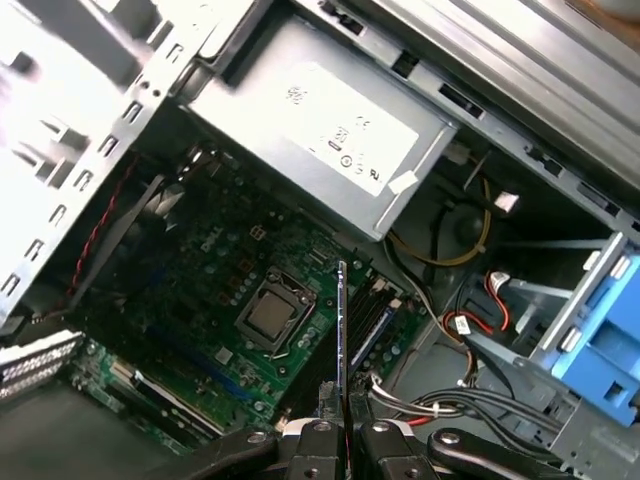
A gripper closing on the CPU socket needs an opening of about 48 millimetres.
